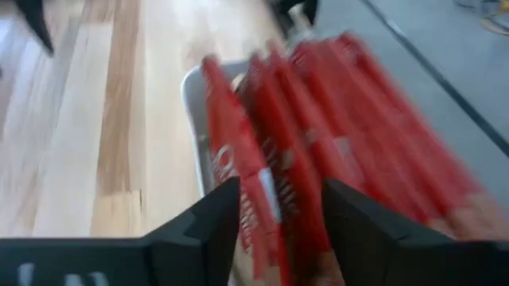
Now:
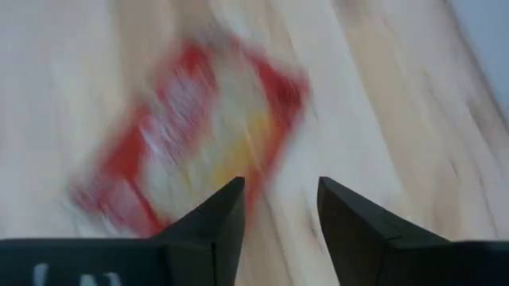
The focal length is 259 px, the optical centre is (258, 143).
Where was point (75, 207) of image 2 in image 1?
out of view
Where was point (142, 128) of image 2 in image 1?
out of view
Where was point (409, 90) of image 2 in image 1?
hidden
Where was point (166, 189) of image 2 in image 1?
out of view
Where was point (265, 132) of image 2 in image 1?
out of view
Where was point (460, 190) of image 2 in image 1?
out of view
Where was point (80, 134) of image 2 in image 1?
out of view
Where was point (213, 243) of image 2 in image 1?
on the gripper
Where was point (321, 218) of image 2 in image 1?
on the gripper
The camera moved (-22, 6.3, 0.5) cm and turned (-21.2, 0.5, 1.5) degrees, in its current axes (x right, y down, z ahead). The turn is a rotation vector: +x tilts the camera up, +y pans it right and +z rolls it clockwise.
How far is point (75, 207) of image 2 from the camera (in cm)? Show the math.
Same point in image 1: out of view, so can't triangulate
Depth by eye ≈ 16.9 cm
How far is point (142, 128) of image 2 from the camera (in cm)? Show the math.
Same point in image 1: out of view, so can't triangulate
Depth by eye ≈ 18.5 cm
